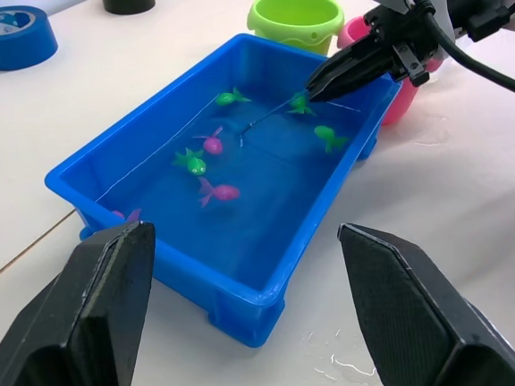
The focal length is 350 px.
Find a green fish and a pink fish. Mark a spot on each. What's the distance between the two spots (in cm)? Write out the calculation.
Green fish: pixel (190, 160), depth: about 35.6 cm
Pink fish: pixel (224, 192), depth: about 33.2 cm
Difference in the image plane: about 4.9 cm
Depth difference = 35.6 - 33.2 = 2.4 cm
Distance = sqrt(difference in the image plane^2 + depth difference^2) = sqrt(4.9^2 + 2.4^2) = 5.5 cm
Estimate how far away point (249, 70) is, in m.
0.426
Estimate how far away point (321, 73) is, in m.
0.317
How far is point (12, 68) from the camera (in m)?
0.532
